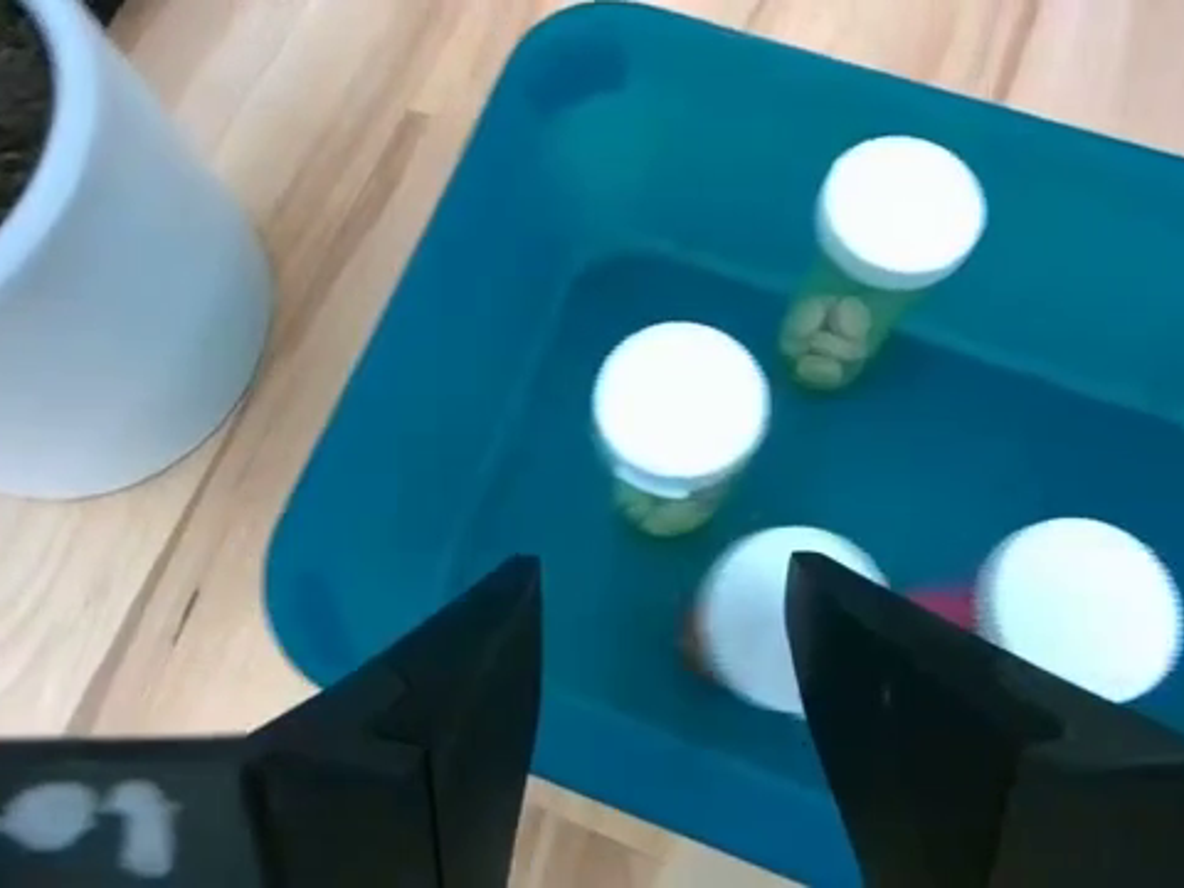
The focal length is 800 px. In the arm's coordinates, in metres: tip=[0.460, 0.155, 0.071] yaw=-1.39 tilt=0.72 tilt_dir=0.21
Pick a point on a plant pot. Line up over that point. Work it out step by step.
Plant pot: at (40, 272)
Going straight down, the gripper lands at: (657, 654)
Error right in the picture ≈ -0.105 m
Error up in the picture ≈ 0.055 m
Picture right, in the arm's axes = (cos(yaw), sin(yaw)) = (cos(-1.39), sin(-1.39)) = (0.180, -0.984)
Picture up, in the arm's axes = (-sin(yaw), cos(yaw)) = (0.984, 0.180)
Move = error right × picture right + error up × picture up = -0.105 × (0.180, -0.984) + 0.055 × (0.984, 0.180) = (0.035, 0.113) m
New position = tip + move = (0.460, 0.155) + (0.035, 0.113) = (0.495, 0.268) m
Distance to move = √(0.035² + 0.113²) = 0.118 m
Lined up before moving (within 0.02 m)? 0.118 ≥ 0.02, so no
